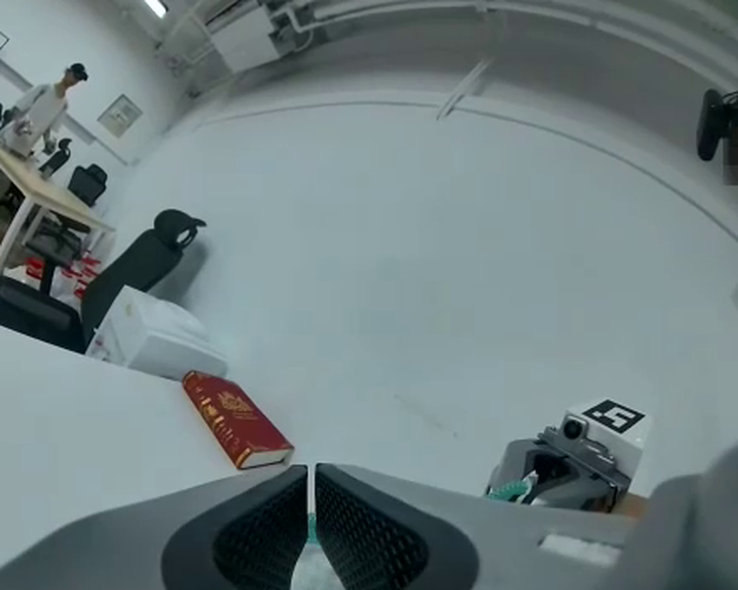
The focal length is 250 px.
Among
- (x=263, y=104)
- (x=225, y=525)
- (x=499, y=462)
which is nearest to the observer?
(x=225, y=525)

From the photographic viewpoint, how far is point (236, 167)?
128.7cm

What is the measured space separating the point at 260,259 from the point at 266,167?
2.001ft

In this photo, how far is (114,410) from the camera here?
0.25 metres

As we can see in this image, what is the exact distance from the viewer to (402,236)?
748 millimetres

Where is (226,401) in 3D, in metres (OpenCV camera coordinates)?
(-0.334, 0.252, 0.504)

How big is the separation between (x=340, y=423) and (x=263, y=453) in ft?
0.63

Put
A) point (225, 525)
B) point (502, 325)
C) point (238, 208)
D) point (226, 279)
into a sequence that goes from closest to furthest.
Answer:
1. point (225, 525)
2. point (502, 325)
3. point (226, 279)
4. point (238, 208)

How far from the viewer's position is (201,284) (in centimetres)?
90.0

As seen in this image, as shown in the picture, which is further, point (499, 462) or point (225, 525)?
point (499, 462)

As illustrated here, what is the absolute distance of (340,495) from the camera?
0.263ft

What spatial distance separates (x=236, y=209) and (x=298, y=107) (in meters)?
0.91

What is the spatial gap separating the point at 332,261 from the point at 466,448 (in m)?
0.60

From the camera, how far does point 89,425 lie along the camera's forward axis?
0.19m

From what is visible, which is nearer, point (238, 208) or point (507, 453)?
point (507, 453)

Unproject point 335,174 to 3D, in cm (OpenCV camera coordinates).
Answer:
(-11.8, -47.8, 97.3)

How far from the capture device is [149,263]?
30.29 inches

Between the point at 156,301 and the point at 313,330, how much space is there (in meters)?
0.49

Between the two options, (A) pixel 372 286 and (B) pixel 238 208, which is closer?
(A) pixel 372 286

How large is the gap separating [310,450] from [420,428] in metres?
0.27

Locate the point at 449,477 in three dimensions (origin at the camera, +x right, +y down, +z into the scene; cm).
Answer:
(18.1, 36.3, 44.2)

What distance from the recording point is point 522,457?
7.05 inches

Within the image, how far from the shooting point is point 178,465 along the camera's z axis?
263mm
